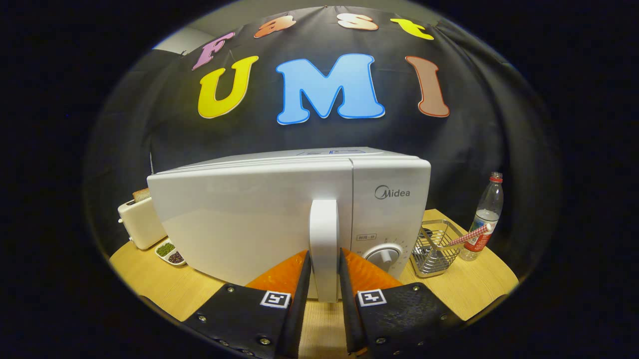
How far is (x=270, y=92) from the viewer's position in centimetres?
45.6

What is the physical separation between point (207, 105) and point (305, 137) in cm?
47.7

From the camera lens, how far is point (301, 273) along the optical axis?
98 millimetres

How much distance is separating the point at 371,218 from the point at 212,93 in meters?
0.771

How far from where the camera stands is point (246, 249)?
0.152 meters

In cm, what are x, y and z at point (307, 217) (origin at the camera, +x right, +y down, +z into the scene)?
(-1.4, 3.0, 13.3)

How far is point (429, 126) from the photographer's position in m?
0.417

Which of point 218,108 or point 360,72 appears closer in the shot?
point 360,72

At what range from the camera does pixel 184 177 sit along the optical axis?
130mm

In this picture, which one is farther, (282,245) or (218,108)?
(218,108)

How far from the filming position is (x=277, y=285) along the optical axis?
0.081m

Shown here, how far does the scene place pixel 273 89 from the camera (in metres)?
0.452

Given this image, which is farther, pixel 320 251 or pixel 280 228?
pixel 280 228

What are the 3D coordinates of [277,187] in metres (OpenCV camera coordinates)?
(-0.036, 0.001, 0.126)

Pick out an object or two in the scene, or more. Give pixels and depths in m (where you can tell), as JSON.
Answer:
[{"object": "wooden table", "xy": [479, 288]}, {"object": "round dial", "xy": [383, 255], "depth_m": 0.136}, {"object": "microwave", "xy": [294, 214], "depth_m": 0.133}]

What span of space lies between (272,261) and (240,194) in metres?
0.090

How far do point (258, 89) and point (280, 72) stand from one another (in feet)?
0.365

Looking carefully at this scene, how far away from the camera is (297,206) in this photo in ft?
0.428
